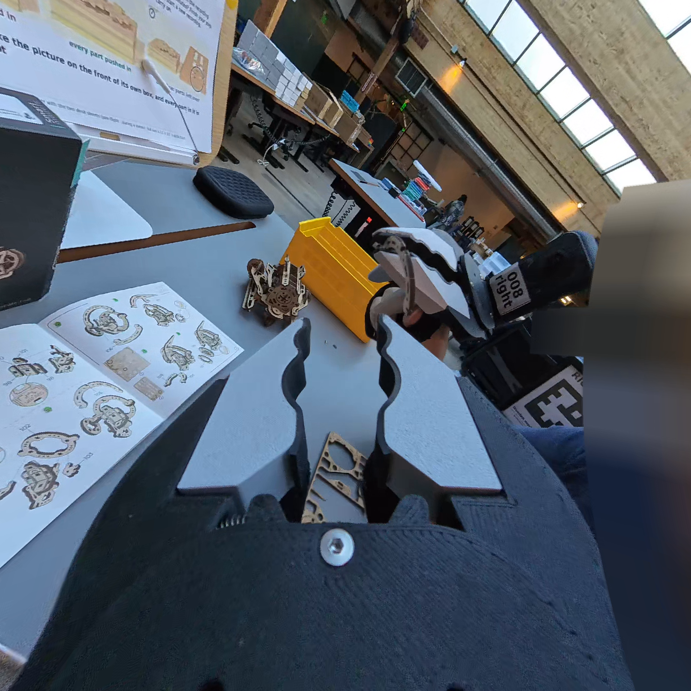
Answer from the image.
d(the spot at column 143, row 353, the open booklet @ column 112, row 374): 3.2 cm
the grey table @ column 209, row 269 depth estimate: 47.0 cm
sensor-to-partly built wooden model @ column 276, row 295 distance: 45.8 cm
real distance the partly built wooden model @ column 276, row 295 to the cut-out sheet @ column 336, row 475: 27.9 cm
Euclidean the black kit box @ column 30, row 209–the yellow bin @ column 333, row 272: 45.0 cm
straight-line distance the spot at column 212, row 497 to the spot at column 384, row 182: 389.5 cm
